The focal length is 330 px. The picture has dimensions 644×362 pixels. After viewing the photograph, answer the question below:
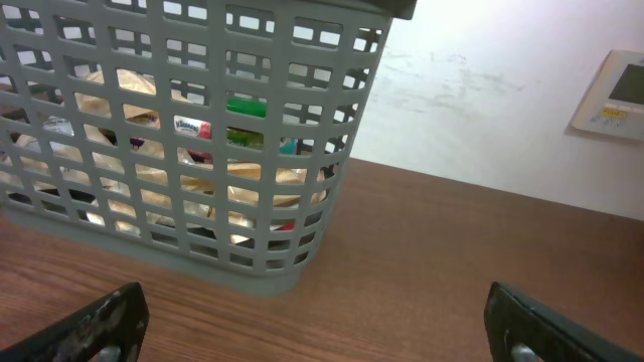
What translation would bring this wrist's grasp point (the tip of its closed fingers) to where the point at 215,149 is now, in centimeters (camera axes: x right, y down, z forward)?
(-6.7, -5.5, 11.9)

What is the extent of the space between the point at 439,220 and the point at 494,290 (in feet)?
1.374

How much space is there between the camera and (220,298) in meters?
0.300

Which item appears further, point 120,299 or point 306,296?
point 306,296

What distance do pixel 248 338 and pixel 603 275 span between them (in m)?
0.464

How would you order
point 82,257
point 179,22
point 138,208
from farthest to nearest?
1. point 82,257
2. point 138,208
3. point 179,22

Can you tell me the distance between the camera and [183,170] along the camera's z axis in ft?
0.754

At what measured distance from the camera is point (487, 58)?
518 millimetres

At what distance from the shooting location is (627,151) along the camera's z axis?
0.547 m

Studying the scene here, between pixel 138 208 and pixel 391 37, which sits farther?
pixel 391 37

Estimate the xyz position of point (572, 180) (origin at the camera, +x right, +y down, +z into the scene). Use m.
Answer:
(0.457, 0.001, 0.585)

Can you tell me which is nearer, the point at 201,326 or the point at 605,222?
the point at 201,326

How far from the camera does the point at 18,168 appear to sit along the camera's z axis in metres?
0.273

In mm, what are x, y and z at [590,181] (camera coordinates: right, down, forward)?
(487, 3, 580)

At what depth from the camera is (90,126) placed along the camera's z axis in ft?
0.776

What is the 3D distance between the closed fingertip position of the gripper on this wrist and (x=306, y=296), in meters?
0.237

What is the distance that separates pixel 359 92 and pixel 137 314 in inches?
6.48

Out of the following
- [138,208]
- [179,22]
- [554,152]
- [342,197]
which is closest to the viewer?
[179,22]

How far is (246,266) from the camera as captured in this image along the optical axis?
0.279 meters

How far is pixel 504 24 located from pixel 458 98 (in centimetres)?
12.3

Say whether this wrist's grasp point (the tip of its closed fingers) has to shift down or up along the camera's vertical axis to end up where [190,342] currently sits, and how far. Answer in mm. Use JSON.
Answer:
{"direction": "down", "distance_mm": 94}

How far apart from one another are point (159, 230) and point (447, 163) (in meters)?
0.505

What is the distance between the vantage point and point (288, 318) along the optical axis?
0.961ft

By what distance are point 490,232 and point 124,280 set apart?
0.465 meters

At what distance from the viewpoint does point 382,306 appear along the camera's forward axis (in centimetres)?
32.2

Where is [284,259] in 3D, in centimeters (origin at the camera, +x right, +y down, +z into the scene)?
(-3.0, 6.8, 27.7)

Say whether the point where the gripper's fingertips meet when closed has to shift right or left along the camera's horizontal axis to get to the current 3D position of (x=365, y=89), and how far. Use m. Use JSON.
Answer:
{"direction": "right", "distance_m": 0.030}
